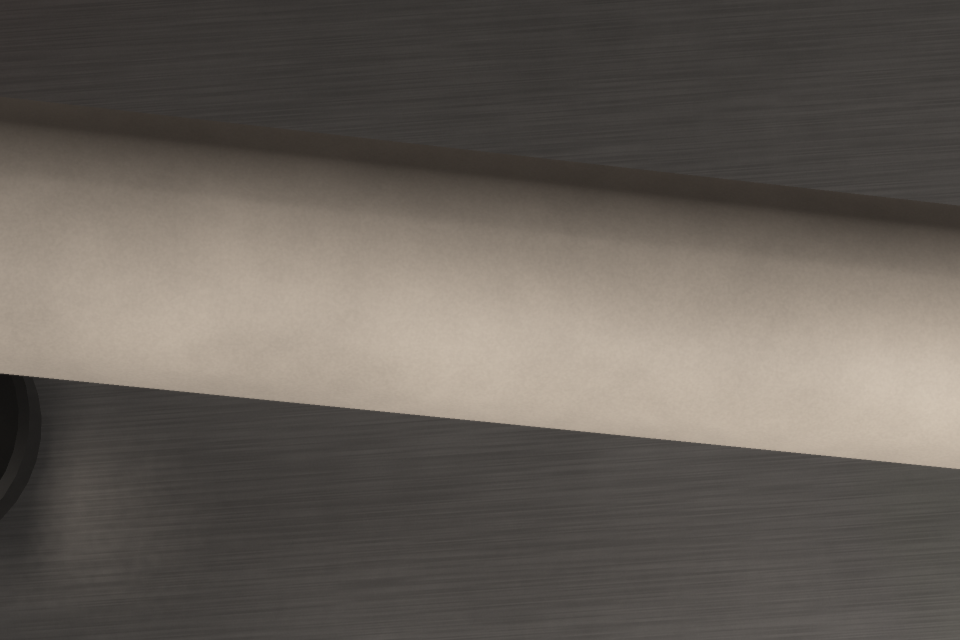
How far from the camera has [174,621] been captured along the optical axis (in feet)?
3.557

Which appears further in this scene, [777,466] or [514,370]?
[777,466]

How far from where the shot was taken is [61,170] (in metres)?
0.569

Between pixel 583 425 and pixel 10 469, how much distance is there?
1.678 ft

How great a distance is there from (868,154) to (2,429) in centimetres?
40.0

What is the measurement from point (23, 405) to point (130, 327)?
508 mm

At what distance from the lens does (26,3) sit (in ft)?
3.707

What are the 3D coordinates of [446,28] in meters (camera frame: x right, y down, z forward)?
(-0.015, -0.132, 1.125)

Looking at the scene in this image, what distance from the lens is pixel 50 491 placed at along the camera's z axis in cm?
109.4

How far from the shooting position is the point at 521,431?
1.095m

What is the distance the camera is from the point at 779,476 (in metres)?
1.090

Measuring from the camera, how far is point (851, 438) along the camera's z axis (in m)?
0.605

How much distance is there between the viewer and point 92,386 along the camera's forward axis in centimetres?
110.1

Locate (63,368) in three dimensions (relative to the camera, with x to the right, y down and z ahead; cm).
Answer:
(-9.8, 1.1, 58.6)

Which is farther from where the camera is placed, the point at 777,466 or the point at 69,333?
the point at 777,466

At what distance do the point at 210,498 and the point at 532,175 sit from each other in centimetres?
52.8

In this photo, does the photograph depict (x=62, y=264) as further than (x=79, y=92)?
No

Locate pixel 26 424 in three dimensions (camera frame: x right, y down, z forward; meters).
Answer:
(-0.195, 0.045, 1.067)

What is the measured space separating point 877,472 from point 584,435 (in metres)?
0.129

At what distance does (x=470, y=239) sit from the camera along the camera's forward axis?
0.579m

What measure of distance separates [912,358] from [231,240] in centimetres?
16.4
